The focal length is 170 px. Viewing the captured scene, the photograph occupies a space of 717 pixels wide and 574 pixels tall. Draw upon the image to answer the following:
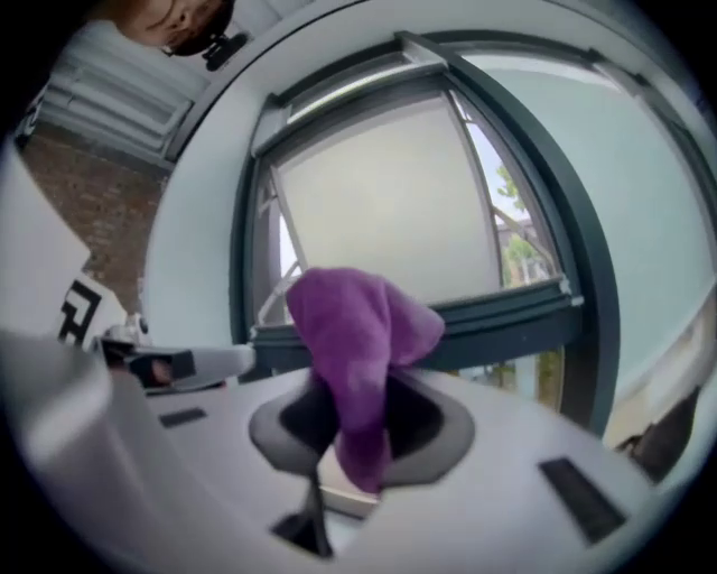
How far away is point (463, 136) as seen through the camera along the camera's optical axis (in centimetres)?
40.9

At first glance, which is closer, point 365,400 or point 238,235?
point 365,400

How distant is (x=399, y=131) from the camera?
1.581ft

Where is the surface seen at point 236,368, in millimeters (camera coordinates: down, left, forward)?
(72, 105, 113)

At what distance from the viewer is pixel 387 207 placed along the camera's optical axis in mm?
569

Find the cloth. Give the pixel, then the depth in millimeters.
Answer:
[355, 349], 76 millimeters

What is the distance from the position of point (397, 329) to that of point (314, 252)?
663mm

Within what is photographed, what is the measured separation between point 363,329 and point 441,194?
0.59 m

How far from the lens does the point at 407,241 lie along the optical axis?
1.894 ft

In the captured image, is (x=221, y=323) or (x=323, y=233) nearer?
(x=221, y=323)

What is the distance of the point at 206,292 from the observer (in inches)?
15.58

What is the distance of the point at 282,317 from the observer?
0.59m

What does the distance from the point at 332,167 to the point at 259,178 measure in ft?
0.96

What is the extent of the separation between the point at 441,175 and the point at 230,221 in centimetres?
75.7

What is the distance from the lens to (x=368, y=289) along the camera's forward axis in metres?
0.09

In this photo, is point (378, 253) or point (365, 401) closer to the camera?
point (365, 401)

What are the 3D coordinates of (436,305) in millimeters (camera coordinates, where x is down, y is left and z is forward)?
(40, -126, 273)

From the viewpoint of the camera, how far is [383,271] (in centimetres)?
62.8
